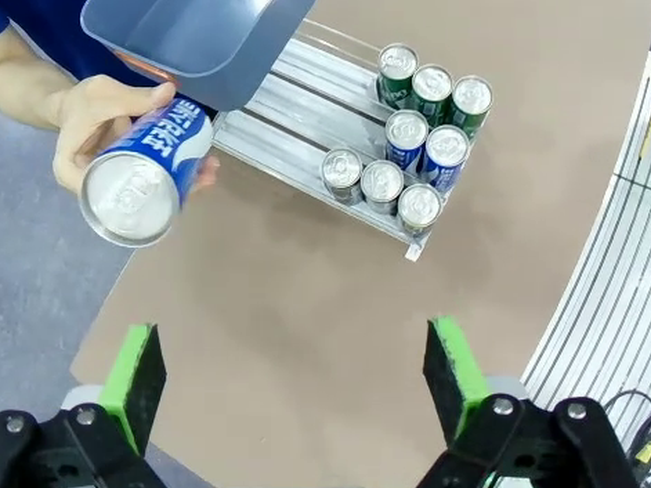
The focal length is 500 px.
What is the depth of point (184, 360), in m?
0.70
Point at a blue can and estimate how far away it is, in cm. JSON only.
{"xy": [448, 144], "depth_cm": 57.3}
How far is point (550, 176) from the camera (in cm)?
67.7
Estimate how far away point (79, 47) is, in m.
0.66
